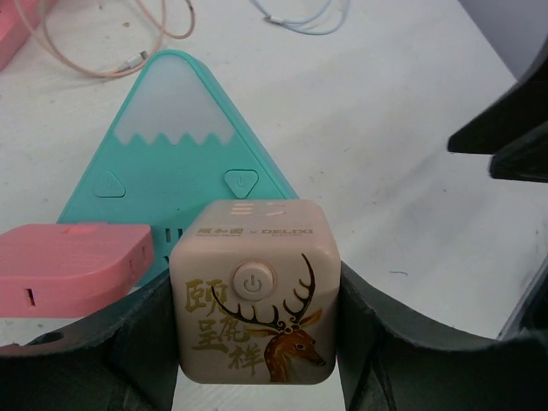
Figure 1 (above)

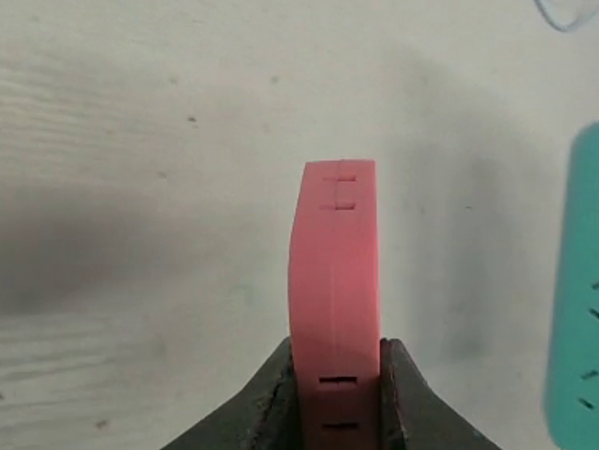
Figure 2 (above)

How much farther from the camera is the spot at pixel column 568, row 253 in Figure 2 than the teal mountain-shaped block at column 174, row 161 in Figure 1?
9.1 centimeters
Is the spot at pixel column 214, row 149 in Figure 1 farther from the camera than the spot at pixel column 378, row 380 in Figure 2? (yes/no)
Yes
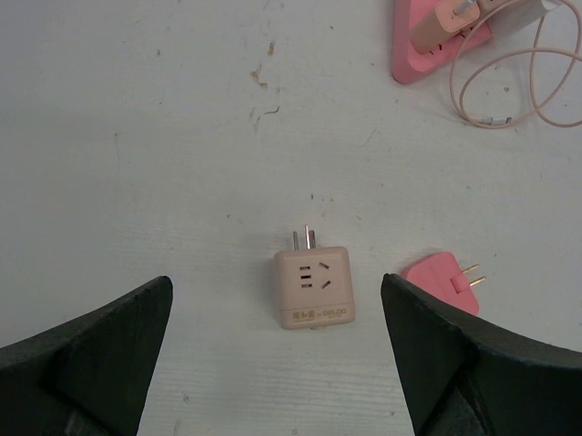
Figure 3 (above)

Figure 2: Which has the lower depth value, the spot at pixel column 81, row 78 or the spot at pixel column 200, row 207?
The spot at pixel column 81, row 78
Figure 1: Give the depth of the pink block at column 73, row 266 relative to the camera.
12.3 centimeters
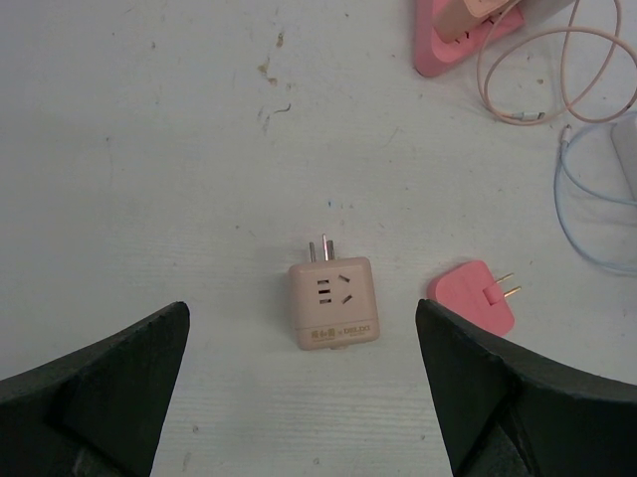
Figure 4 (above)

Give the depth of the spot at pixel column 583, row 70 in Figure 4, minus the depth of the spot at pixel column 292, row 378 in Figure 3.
8.9 centimeters
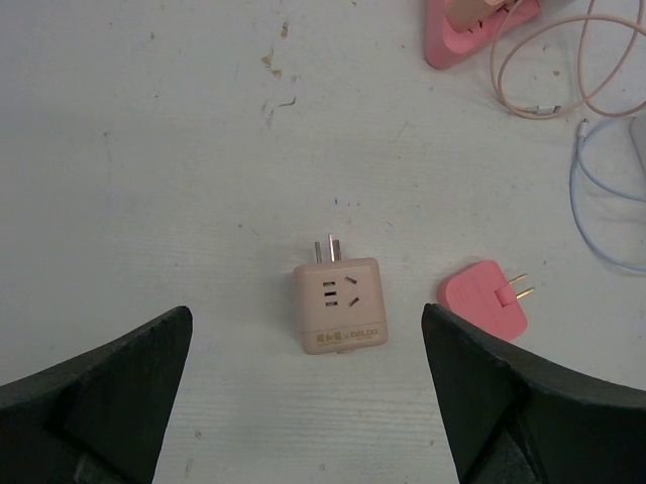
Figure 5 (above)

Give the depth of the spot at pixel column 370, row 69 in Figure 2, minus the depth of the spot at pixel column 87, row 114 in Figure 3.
-4.2 centimeters
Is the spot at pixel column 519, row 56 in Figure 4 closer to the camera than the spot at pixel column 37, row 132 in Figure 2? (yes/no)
No
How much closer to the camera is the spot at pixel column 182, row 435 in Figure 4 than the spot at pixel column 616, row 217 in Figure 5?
7.4 centimeters
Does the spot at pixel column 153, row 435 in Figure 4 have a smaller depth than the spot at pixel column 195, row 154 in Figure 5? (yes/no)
Yes
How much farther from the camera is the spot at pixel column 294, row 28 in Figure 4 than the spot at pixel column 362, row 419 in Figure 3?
4.6 centimeters
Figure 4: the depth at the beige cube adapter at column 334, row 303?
25.4 centimeters
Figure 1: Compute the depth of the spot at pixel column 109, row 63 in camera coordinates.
30.7 centimeters
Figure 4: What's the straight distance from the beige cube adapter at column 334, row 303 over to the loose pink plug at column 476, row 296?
13.1 centimeters
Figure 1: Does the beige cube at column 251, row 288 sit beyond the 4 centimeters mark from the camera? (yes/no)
Yes
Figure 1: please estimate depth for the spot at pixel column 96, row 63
30.2 centimeters
